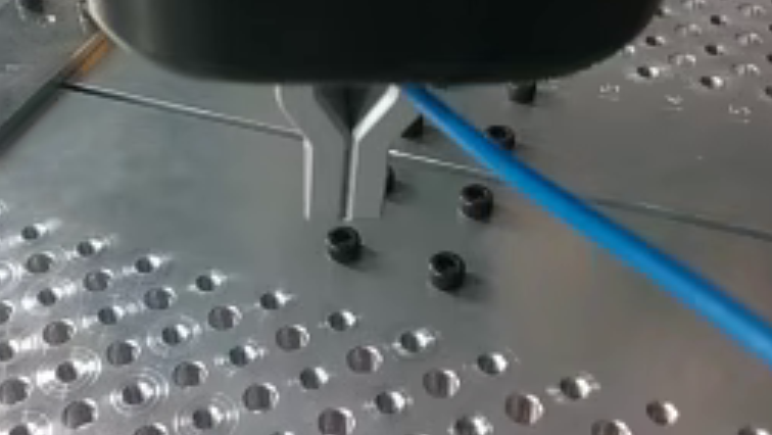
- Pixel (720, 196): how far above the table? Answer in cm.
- Its height is 0.0 centimeters.
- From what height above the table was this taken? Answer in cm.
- It's 19.2 centimeters up.
